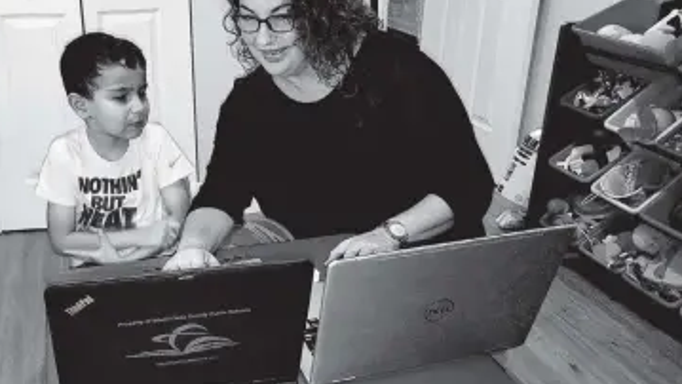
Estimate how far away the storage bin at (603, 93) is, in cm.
226.6
